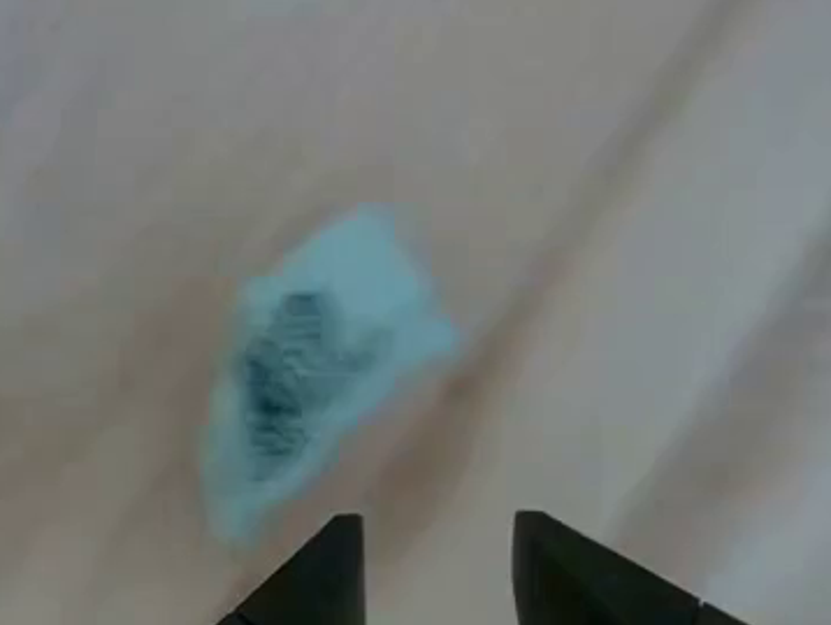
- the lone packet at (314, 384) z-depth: 14 cm
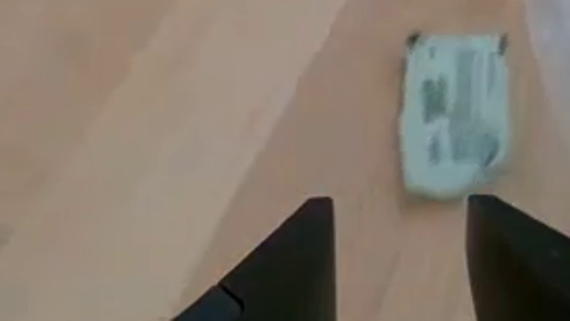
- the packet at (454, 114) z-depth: 20 cm
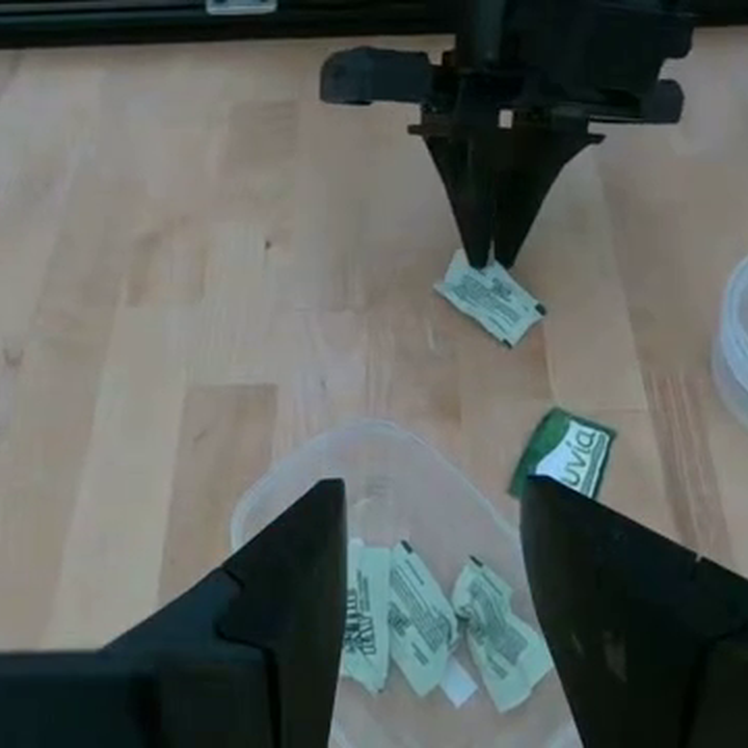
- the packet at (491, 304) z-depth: 36 cm
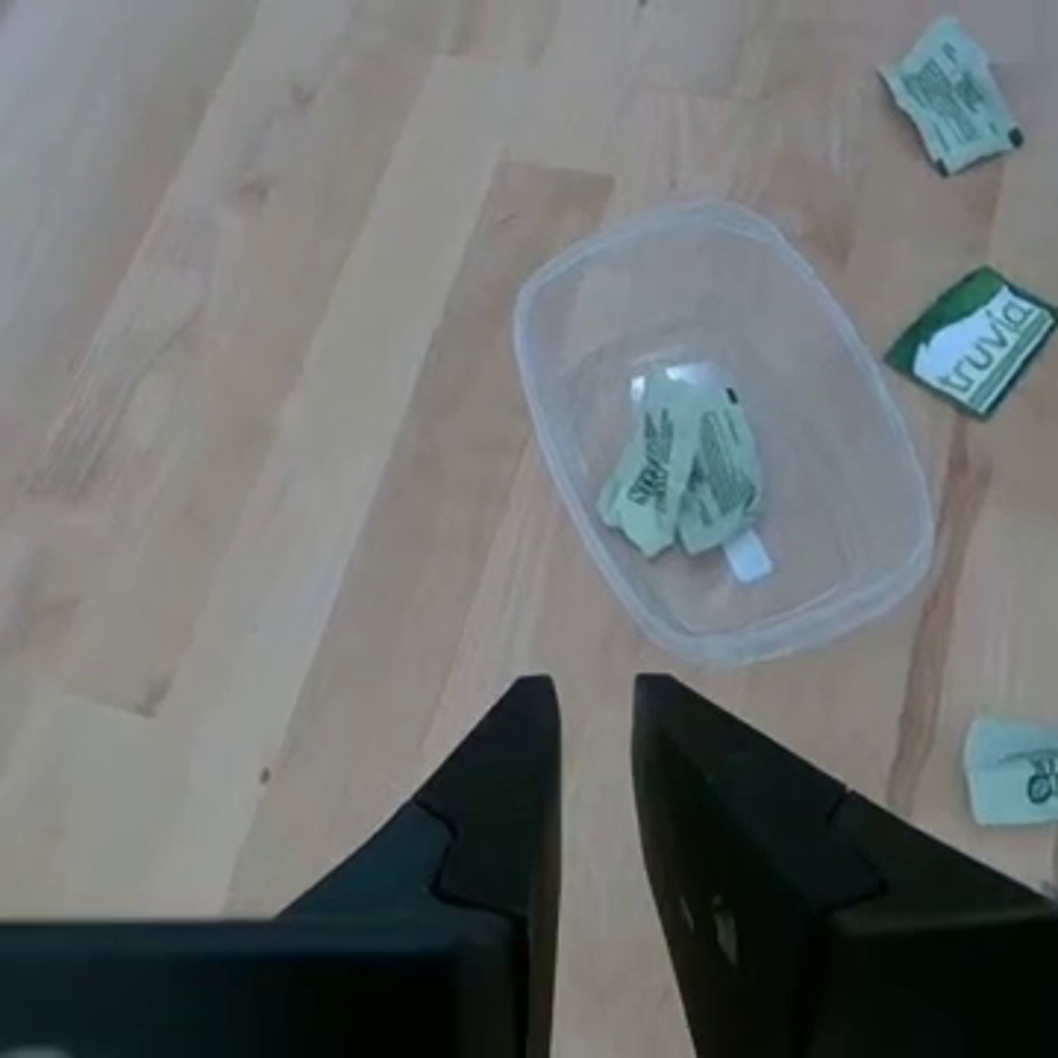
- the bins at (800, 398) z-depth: 33 cm
